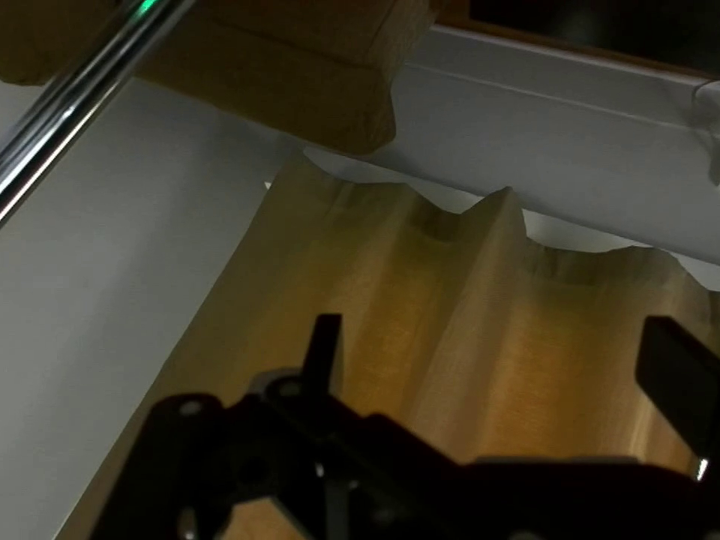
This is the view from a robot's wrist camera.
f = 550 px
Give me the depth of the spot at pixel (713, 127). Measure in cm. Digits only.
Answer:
137
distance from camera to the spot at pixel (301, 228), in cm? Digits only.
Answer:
132
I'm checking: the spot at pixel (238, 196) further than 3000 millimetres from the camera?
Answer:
No.
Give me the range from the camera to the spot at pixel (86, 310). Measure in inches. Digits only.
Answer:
57
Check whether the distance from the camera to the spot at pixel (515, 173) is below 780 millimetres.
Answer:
No.
